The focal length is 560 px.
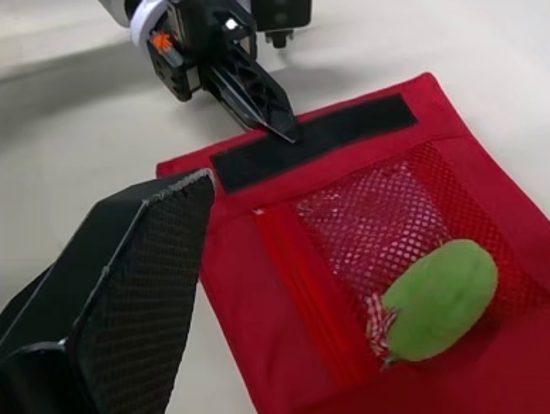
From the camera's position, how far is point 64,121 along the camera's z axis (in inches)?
14.61

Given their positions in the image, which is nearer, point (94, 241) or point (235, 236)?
point (94, 241)

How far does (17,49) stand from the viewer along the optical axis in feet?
1.400

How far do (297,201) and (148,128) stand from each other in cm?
11.9

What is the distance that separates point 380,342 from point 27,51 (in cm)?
33.6

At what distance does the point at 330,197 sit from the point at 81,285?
0.248m

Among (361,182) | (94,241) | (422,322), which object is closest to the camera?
(94,241)

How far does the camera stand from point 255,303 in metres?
0.273

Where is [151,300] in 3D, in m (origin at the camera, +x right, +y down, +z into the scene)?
(-0.016, 0.012, 0.076)

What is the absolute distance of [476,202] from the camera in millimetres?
304

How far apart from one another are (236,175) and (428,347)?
0.142 meters

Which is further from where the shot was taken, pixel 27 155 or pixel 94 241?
pixel 27 155

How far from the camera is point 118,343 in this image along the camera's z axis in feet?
0.223

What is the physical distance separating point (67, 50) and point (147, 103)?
94 millimetres

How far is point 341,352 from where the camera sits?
254mm

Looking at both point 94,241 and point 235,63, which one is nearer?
point 94,241

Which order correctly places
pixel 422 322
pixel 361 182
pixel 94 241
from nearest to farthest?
pixel 94 241
pixel 422 322
pixel 361 182

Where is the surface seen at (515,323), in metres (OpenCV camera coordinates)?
(0.111, 0.054, 0.251)

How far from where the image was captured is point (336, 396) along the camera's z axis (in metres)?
0.240

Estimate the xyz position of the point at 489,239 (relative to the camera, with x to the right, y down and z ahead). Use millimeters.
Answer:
(114, 18, 286)

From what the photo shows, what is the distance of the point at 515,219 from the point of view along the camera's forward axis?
11.68 inches

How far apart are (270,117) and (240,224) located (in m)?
0.069

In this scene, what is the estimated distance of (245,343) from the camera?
0.862 feet
